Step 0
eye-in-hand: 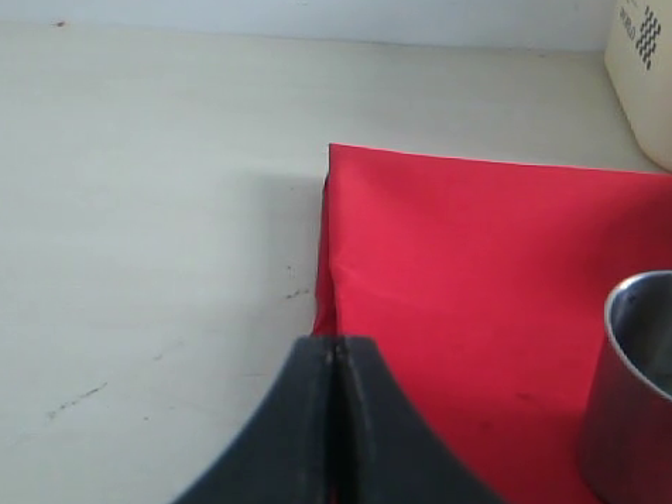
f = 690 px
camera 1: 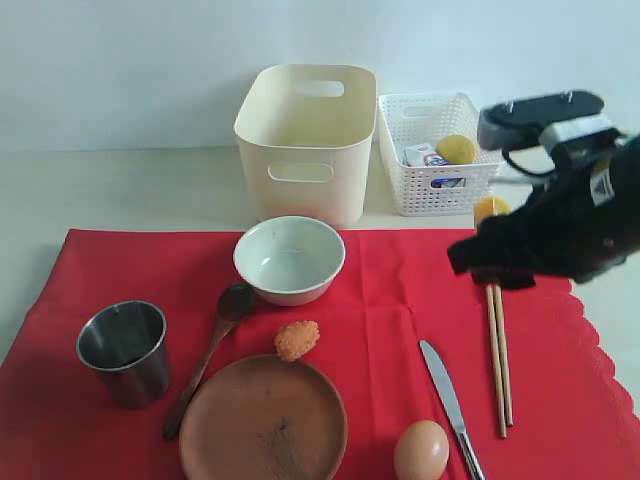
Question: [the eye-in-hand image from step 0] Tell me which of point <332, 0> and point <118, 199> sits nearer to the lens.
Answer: point <118, 199>

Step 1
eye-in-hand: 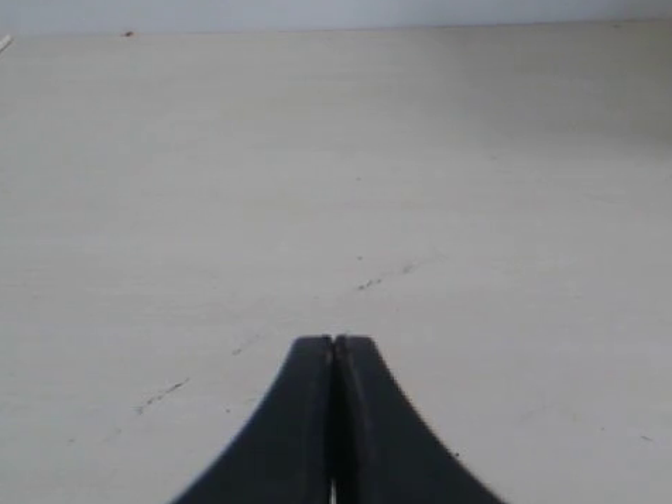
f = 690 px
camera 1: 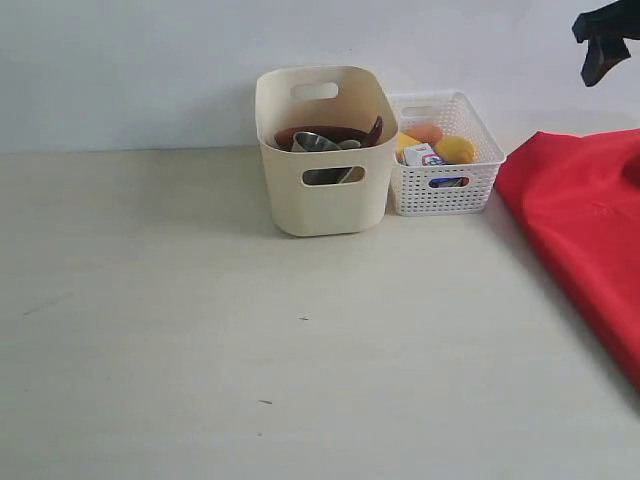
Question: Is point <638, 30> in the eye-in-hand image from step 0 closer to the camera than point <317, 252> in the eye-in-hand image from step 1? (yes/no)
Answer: no

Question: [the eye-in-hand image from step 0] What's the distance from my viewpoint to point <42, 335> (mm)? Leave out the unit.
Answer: 351

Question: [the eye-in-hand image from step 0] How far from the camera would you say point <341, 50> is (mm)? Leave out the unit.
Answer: 631

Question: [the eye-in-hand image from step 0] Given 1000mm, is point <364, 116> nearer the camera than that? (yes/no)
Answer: yes

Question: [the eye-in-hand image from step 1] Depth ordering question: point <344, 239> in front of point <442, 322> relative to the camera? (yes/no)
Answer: no

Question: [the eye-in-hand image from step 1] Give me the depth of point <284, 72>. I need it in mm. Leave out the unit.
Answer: 592

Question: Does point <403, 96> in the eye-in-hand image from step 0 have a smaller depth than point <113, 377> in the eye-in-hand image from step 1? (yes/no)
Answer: no

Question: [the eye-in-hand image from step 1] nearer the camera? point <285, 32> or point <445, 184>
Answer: point <445, 184>

